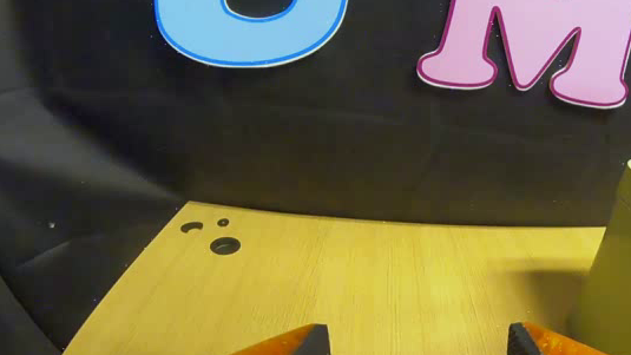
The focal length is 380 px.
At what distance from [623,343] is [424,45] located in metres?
0.49

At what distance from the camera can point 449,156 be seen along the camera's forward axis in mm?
570

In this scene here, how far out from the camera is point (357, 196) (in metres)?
0.65

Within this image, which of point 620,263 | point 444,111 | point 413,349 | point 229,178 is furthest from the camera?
point 229,178

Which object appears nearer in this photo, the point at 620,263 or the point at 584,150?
the point at 620,263

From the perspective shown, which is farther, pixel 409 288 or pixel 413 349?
pixel 409 288

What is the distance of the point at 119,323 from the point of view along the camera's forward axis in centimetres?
45.9

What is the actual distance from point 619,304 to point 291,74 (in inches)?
20.97

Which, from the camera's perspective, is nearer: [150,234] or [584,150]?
[584,150]

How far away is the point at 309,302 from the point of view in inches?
20.43

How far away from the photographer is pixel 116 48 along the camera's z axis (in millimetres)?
504

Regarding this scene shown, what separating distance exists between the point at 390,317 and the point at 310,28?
45.2 cm

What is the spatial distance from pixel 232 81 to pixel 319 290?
0.36 meters

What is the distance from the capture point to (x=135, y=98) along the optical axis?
1.831 feet

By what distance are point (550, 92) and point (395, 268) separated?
400 mm

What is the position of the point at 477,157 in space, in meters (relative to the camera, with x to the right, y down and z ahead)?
(0.258, -0.036, 0.565)

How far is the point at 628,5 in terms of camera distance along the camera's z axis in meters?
0.36

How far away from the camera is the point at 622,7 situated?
0.36 m

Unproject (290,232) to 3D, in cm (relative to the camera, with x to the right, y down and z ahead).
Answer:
(-4.8, 11.4, 68.6)

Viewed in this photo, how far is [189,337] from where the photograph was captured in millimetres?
449

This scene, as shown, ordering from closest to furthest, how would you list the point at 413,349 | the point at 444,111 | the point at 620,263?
the point at 620,263 < the point at 413,349 < the point at 444,111

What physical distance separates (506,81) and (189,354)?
60.9cm

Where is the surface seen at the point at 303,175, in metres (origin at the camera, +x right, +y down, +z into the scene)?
(-0.020, -0.004, 0.630)
